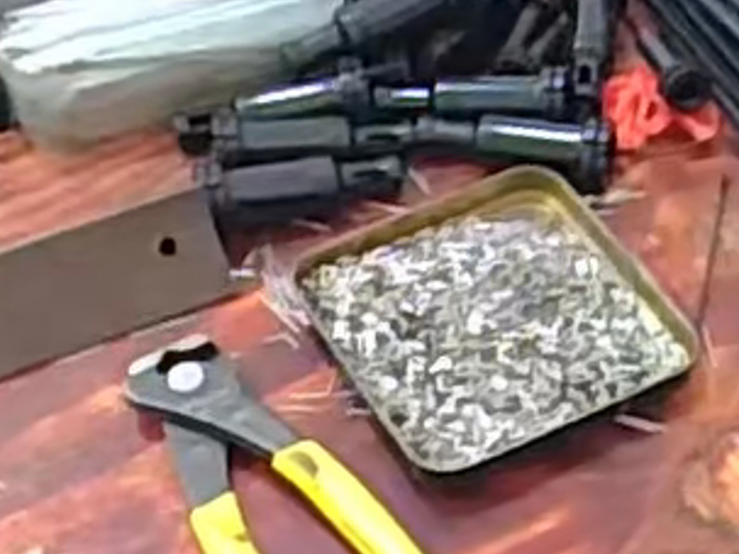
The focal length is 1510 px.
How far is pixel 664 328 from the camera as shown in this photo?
449 millimetres

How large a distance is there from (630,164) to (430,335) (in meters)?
0.102

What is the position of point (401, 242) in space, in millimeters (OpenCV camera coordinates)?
(10, -11, 477)

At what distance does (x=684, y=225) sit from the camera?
0.484 meters

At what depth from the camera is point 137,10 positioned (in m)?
0.539

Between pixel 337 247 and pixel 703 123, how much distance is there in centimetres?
13.4

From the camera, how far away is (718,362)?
17.54 inches

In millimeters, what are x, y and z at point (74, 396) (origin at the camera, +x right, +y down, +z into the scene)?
(-85, 35, 446)

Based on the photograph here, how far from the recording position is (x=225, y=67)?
51.9 centimetres

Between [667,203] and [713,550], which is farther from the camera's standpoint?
[667,203]

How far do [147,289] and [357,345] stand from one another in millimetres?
69

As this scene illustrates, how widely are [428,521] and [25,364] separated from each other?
13.1 cm

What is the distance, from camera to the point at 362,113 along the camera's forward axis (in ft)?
1.662

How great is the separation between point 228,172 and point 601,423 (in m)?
0.142

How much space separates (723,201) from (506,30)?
10.3 cm

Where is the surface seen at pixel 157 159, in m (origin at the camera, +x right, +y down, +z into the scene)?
(-0.071, -0.039, 0.515)

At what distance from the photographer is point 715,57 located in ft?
1.717

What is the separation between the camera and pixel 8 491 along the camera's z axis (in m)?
0.425

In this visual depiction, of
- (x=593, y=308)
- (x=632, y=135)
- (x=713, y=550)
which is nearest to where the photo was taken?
(x=713, y=550)

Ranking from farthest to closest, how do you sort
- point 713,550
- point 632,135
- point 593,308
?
point 632,135 > point 593,308 > point 713,550

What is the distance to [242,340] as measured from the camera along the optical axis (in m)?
0.463

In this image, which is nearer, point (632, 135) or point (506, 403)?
point (506, 403)

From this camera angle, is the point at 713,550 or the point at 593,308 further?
the point at 593,308
